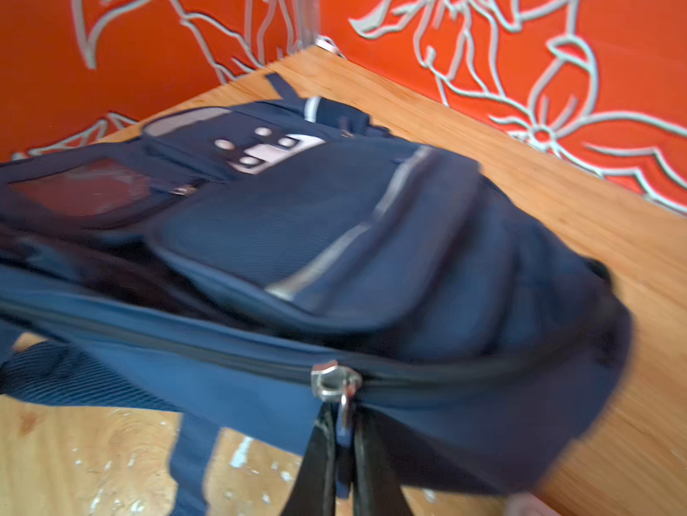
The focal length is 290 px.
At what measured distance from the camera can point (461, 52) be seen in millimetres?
433

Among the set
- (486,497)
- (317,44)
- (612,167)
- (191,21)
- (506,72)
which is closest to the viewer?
(486,497)

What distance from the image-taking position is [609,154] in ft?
1.212

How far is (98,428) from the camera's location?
230 millimetres

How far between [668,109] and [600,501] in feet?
1.229

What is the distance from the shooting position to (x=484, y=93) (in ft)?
1.446

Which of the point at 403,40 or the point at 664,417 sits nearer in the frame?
the point at 664,417

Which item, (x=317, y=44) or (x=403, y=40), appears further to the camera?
(x=317, y=44)

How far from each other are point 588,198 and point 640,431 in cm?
23.8

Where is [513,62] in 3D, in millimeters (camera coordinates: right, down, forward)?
(237, -255, 392)

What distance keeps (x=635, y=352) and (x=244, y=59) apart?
719 millimetres

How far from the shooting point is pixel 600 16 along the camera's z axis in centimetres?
30.8

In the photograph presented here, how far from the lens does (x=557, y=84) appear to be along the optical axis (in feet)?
1.212

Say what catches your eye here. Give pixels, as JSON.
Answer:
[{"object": "student bag", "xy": [345, 250]}]

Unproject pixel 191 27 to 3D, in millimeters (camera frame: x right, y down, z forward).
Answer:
(-262, -372, 487)

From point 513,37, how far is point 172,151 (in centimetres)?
45.0

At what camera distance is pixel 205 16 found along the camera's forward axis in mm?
492

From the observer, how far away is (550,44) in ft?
1.155
